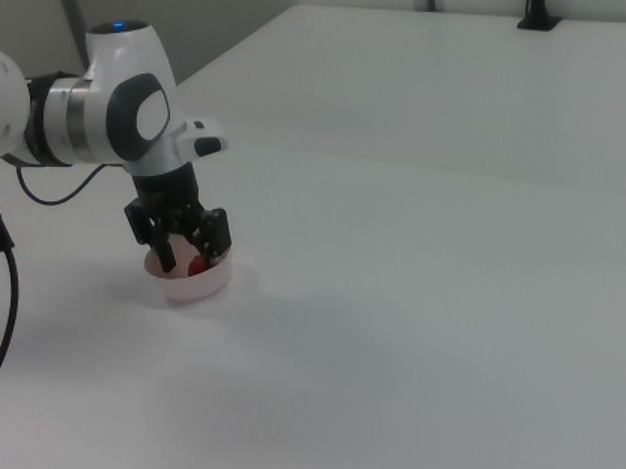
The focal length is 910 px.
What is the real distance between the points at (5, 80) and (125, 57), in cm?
26.0
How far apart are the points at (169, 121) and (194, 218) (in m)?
0.139
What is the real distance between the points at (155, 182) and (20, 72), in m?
0.337
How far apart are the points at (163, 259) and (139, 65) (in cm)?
30.9
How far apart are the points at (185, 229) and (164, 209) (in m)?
0.044
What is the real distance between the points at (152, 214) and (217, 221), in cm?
9.5
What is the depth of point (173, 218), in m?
1.170
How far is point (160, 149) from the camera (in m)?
1.096
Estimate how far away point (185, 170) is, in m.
1.140
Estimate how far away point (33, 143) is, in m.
0.995
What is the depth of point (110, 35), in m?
1.022
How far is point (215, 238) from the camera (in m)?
1.169
